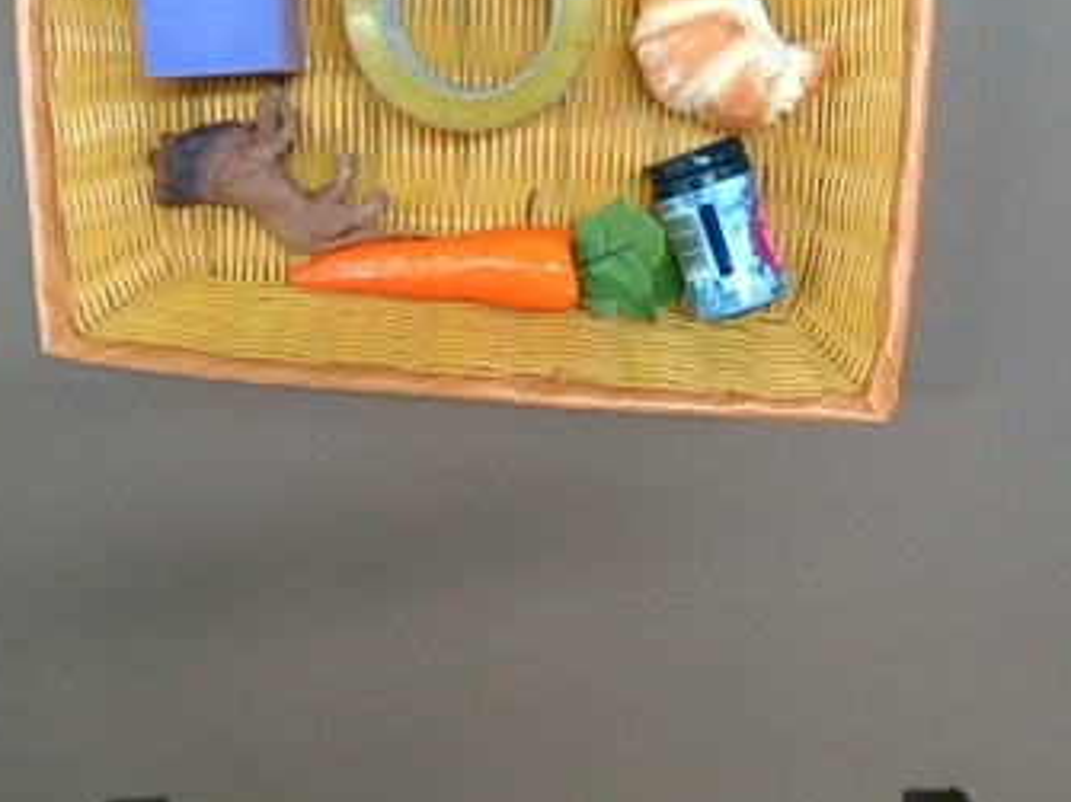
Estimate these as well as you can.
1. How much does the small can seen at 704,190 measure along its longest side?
78 mm
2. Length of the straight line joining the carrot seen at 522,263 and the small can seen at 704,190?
92 mm
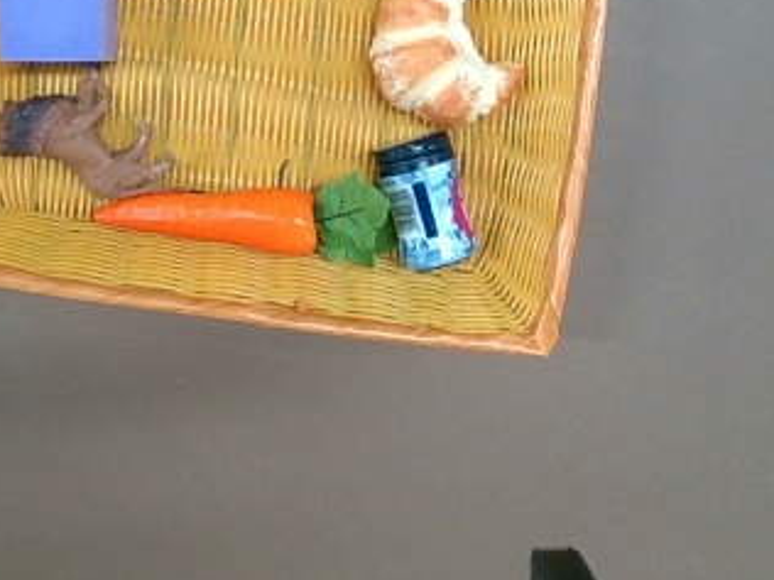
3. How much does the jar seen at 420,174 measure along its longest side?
77 mm
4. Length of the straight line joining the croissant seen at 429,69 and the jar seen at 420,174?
62 mm
